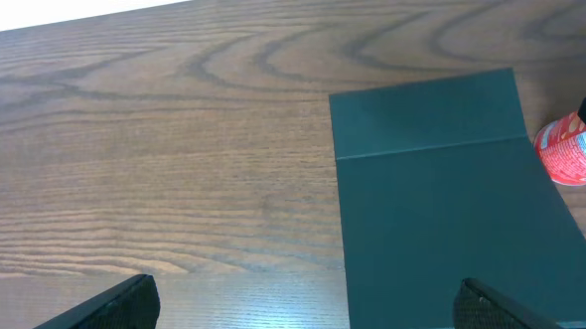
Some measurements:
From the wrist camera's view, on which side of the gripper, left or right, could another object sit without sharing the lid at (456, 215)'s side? Left.
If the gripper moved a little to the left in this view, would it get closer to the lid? No.
